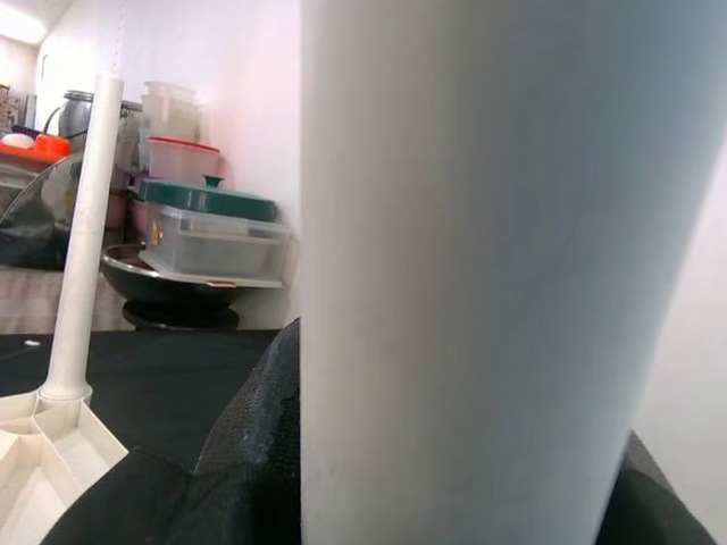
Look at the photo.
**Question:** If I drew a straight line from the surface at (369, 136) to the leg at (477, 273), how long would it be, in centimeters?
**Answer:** Estimated: 1.9 cm.

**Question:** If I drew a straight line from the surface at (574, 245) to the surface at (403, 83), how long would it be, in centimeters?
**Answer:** Estimated: 2.5 cm.

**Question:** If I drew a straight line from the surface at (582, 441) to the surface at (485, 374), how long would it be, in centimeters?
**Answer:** Estimated: 1.8 cm.

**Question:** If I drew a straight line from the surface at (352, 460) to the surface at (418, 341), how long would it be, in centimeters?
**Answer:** Estimated: 2.0 cm.

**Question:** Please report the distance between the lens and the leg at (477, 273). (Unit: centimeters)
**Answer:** About 4.9 cm.

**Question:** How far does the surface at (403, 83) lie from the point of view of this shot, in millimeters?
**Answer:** Close to 47 mm.

